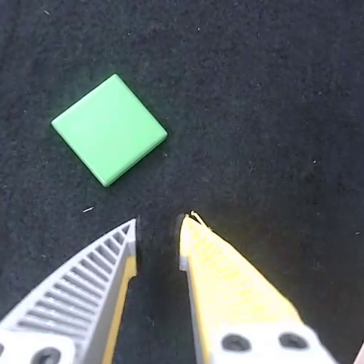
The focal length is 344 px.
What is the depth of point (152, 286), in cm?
14.1
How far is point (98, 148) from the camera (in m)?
0.138
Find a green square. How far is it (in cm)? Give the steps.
Position in the image: (108, 129)
Edge pixels: (82, 97), (137, 161)
Apparent span = √((137 - 82)² + (161 - 97)²) = 84 px
Real span ≈ 3.4 cm
Distance from the camera = focal length · real span / apparent span = 344 · 3.4 / 84 = 13.9 cm
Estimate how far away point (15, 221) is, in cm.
13.9
